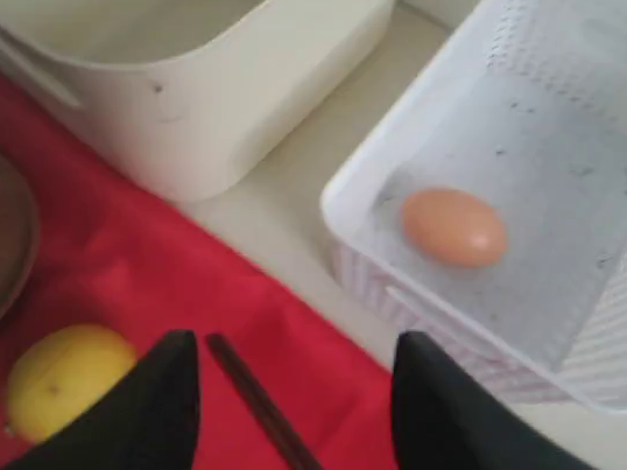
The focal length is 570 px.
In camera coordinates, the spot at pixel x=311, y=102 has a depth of 35 centimetres.
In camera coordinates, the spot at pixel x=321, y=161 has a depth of 36 centimetres.
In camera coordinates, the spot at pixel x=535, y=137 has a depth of 37 centimetres.
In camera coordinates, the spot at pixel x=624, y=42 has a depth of 33 centimetres.
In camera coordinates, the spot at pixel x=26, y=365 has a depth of 26 centimetres.
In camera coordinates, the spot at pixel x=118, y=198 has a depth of 33 centimetres.
